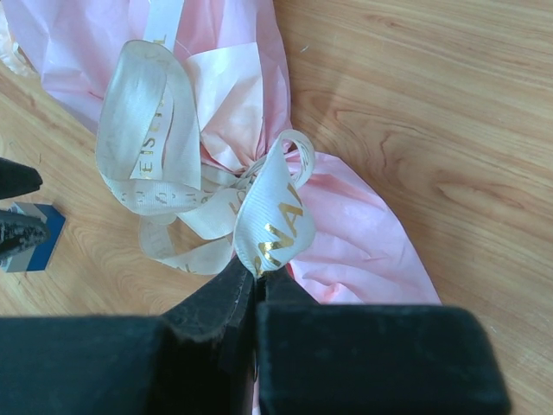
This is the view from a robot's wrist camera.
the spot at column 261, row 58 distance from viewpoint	21.3 cm
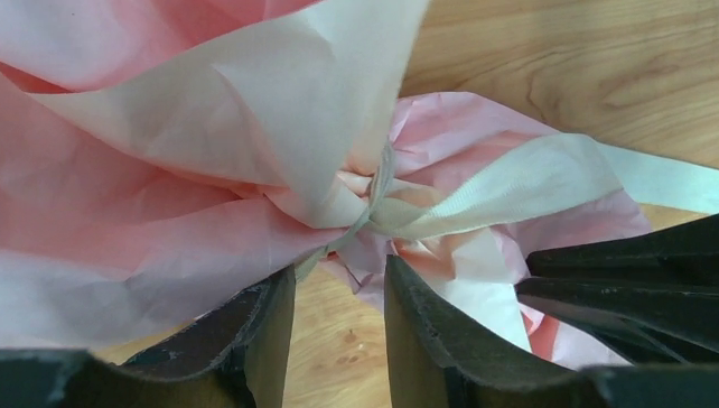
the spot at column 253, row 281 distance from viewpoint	11.9 cm
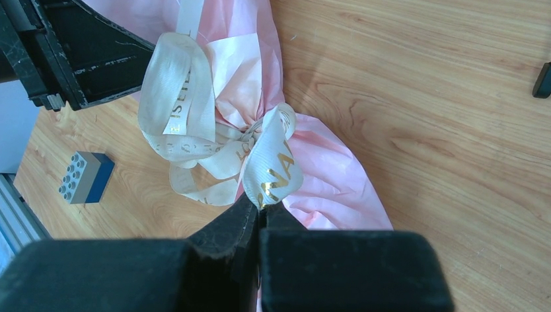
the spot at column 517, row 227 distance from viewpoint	19.2 cm
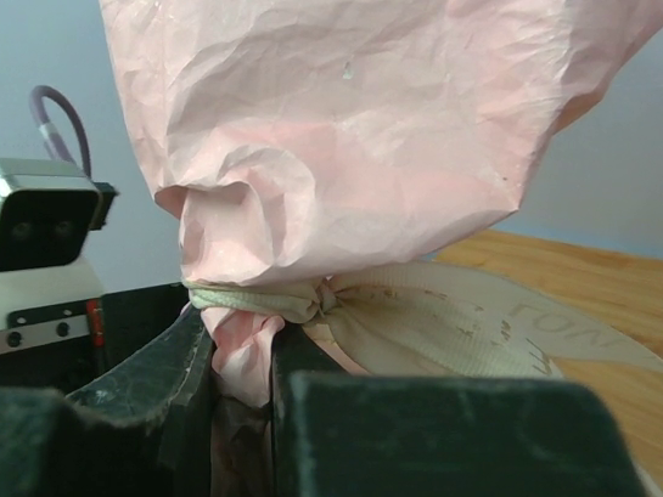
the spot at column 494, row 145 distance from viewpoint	10.0 cm
